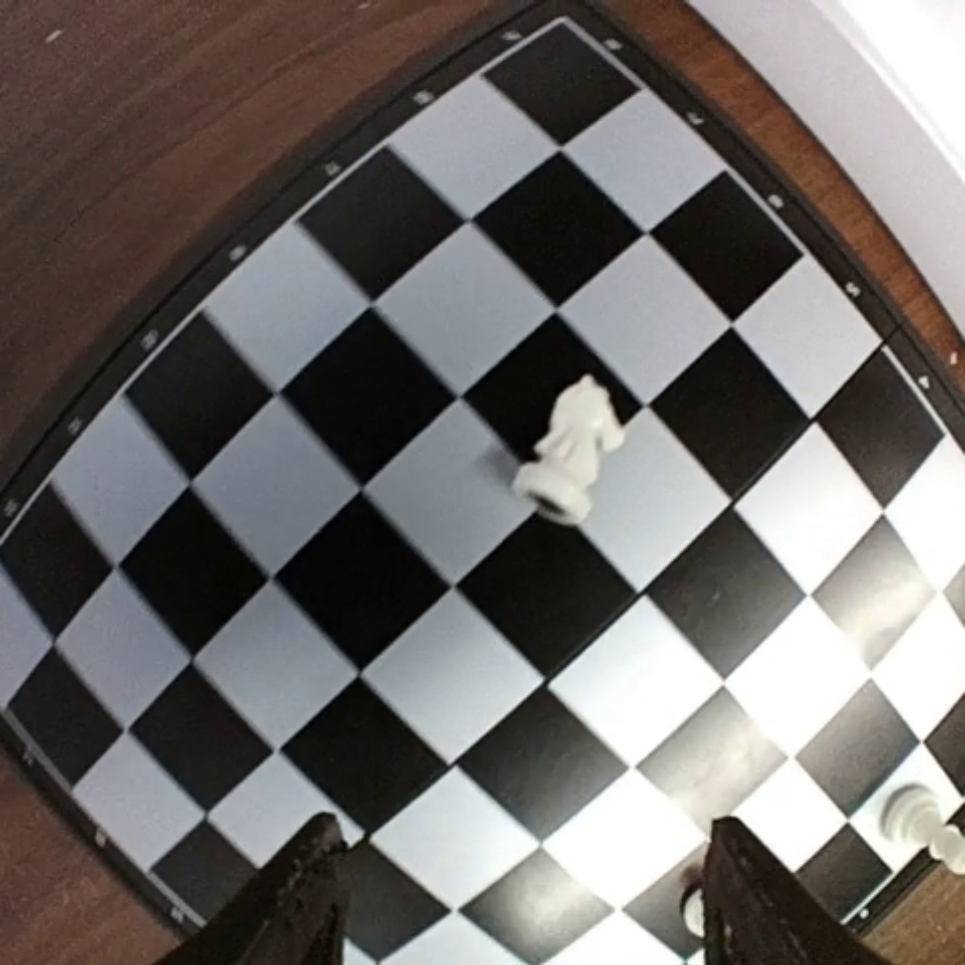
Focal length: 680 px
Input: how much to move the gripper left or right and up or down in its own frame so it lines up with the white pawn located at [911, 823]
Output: right: 0.111 metres, then down: 0.063 metres
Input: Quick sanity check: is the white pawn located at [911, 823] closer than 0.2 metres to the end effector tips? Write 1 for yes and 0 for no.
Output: 1
